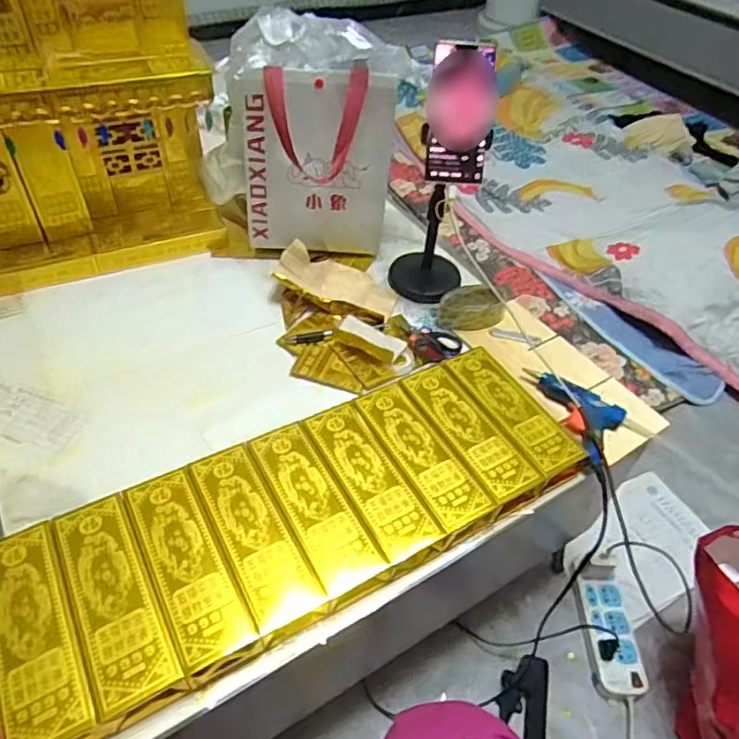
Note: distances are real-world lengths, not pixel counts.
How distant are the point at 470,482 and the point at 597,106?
6.347 feet

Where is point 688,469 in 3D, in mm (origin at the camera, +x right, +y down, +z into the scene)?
(608, 190, 1112)

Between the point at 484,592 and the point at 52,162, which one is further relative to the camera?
the point at 484,592

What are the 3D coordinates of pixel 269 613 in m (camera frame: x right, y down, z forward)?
(-0.087, 0.212, 0.507)

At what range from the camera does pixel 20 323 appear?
2.498ft

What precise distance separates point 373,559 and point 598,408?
0.332 m

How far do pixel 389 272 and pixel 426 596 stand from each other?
502 millimetres

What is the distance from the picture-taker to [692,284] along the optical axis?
1.256 meters

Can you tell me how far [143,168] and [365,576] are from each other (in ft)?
2.188

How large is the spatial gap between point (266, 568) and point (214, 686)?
0.338ft

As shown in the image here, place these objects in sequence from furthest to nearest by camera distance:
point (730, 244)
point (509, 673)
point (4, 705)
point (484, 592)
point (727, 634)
point (730, 244) > point (484, 592) > point (509, 673) > point (727, 634) > point (4, 705)

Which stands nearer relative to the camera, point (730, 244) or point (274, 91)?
point (274, 91)

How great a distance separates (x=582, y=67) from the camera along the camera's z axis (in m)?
2.291

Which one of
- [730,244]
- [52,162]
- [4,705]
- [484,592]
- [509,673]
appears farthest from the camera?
[730,244]

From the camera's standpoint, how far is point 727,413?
1.163 meters

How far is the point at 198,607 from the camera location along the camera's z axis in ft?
1.653

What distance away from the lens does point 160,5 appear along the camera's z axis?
0.716m

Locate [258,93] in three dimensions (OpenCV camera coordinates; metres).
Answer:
(-0.137, -0.340, 0.716)

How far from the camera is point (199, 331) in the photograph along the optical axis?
77.8 cm

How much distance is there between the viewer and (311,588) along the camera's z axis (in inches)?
20.58

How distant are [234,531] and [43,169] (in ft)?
1.784

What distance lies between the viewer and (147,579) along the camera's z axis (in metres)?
0.518

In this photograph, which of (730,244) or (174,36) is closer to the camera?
(174,36)
